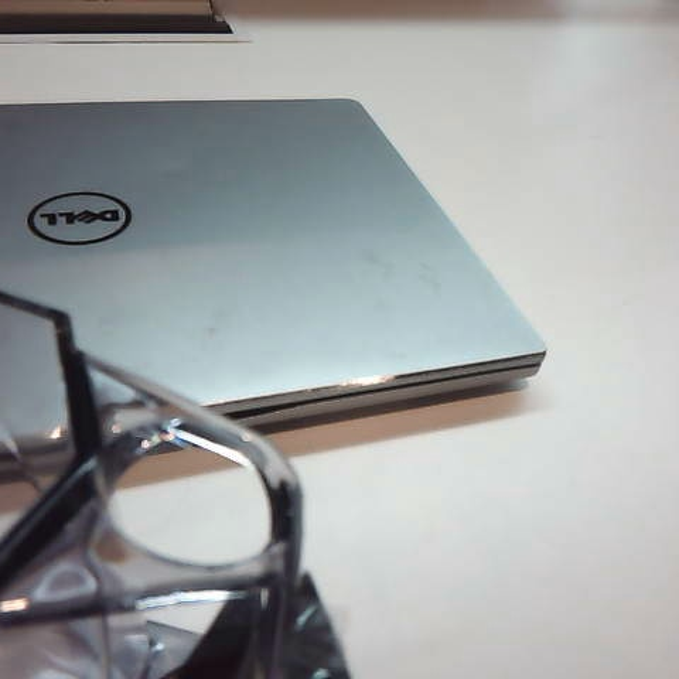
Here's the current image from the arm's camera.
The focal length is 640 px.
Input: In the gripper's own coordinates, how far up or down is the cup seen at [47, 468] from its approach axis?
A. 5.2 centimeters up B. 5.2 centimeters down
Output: B
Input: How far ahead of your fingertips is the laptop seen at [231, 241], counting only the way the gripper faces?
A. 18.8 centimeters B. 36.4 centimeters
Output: A
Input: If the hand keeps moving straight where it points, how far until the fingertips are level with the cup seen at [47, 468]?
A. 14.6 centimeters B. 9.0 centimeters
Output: B
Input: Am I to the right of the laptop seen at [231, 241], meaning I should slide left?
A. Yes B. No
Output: A
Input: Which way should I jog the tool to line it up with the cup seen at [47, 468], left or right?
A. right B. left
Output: B
